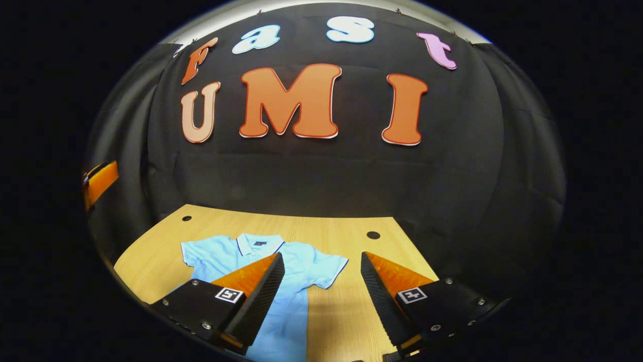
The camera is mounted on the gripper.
As for the wooden table at pixel (346,230) and the light blue short-sleeved polo shirt at pixel (300,263), the farther away is the wooden table.
The spot at pixel (405,283) appears at a camera distance of 7.7 cm.
Checking the spot at pixel (412,132) against the spot at pixel (228,183), the one with less depth is the spot at pixel (412,132).
The wooden table at pixel (346,230) and the spot at pixel (377,143) are 36.9 cm apart.
